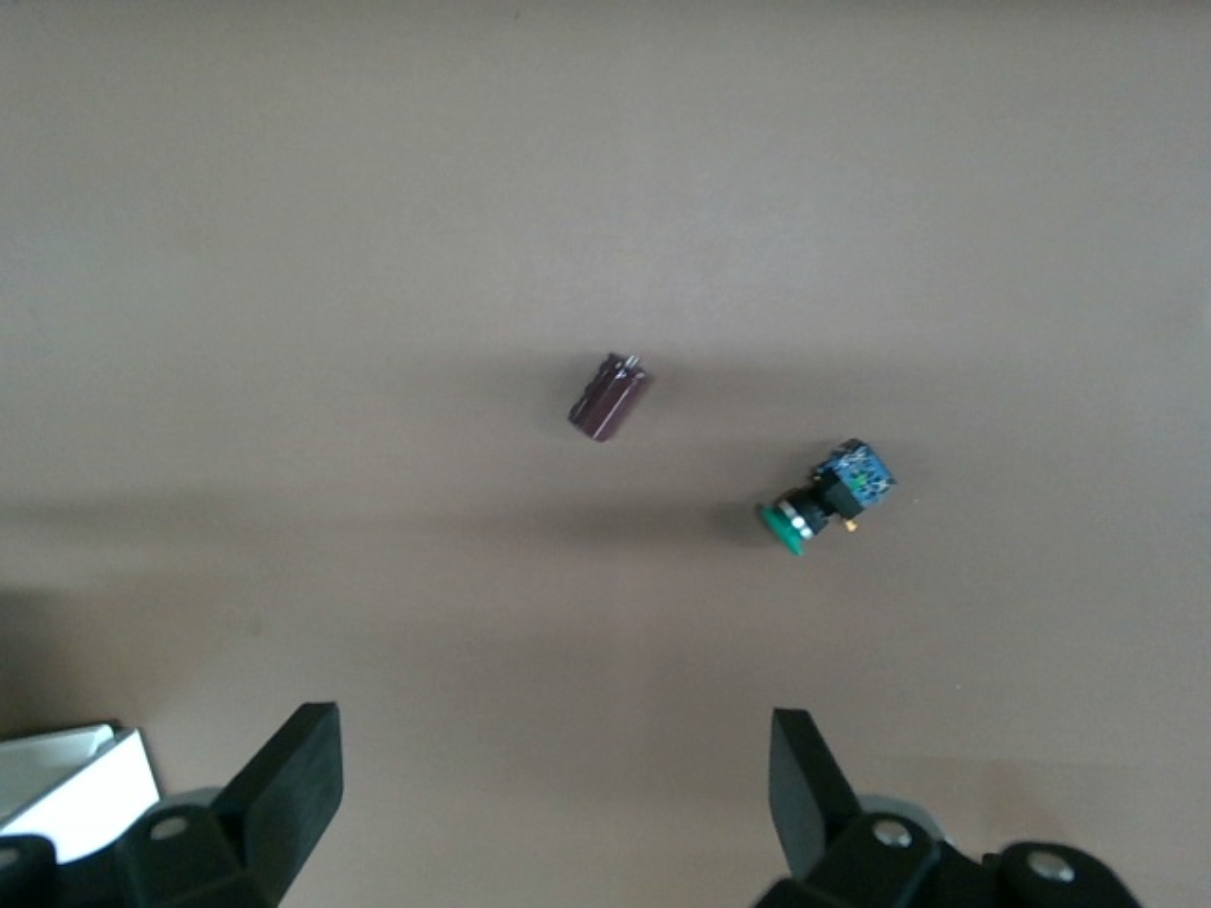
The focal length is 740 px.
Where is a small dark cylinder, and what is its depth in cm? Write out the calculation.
Location: (610, 400)
Edges: (583, 434), (636, 358)
Apparent size = √((636 − 583)² + (434 − 358)²) = 93 px
True size ≈ 5.8 cm
Distance from the camera = focal length × true size / apparent size = 740 × 5.8 / 93 = 46.2 cm
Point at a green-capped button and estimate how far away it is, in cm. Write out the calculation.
Location: (822, 496)
Edges: (780, 538), (881, 460)
Apparent size = √((881 − 780)² + (538 − 460)²) = 128 px
True size ≈ 7.8 cm
Distance from the camera = focal length × true size / apparent size = 740 × 7.8 / 128 = 45.1 cm
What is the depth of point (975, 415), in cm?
45.9
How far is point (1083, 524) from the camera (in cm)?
46.6
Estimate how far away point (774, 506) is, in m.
0.479
